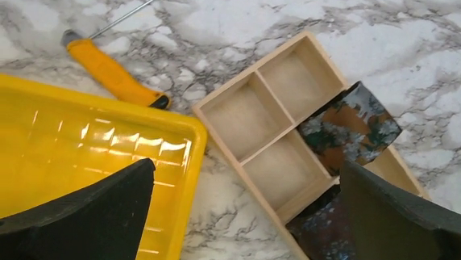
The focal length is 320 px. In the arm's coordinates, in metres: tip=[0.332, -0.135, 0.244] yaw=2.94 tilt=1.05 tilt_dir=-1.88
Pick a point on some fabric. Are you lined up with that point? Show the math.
Fabric: pixel (351, 127)
Going straight down, the gripper lands at: (219, 175)
Gap right in the picture ≈ 0.123 m
Gap up in the picture ≈ 0.044 m
Picture right, in the arm's axes = (cos(yaw), sin(yaw)) = (cos(2.94), sin(2.94)) = (-0.980, 0.200)
Picture up, in the arm's axes = (-sin(yaw), cos(yaw)) = (-0.200, -0.980)
Move = gap right × picture right + gap up × picture up = 0.123 × (-0.980, 0.200) + 0.044 × (-0.200, -0.980) = (-0.129, -0.019) m
New position = tip + move = (0.332, -0.135) + (-0.129, -0.019) = (0.203, -0.154) m
Length of the move = √((-0.129)² + (-0.019)²) = 0.130 m
Lined up (within 0.02 m)? 0.130 ≥ 0.02, so no
